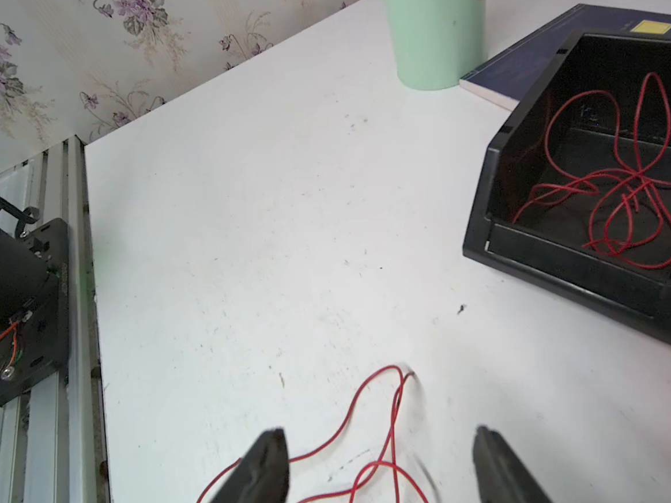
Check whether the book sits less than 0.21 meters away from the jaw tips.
No

